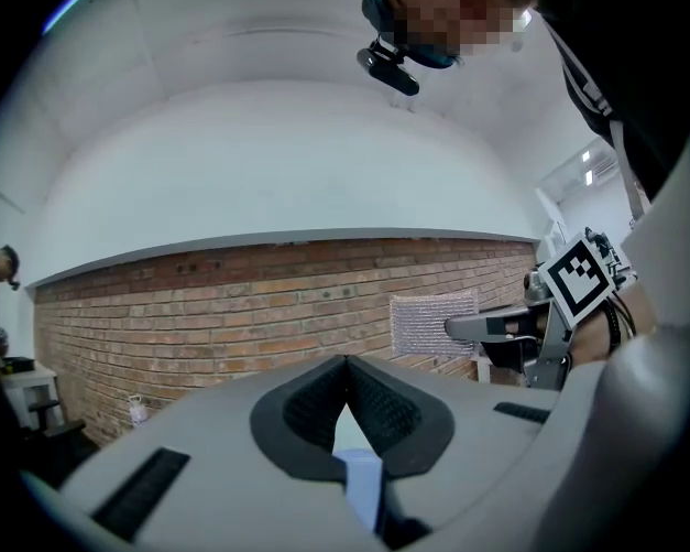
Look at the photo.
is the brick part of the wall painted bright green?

no, it's reddish-brown

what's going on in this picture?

it's a wide fisheye view from a gripper in a room with a wall behind, where someone wearing head gear is using another gripper to hold a shiny, textured sheet.

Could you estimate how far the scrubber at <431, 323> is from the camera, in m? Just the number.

0.198

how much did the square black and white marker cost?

i can't tell its price from a photo.

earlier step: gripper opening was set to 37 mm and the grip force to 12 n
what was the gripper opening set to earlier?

it was set to 37 mm.

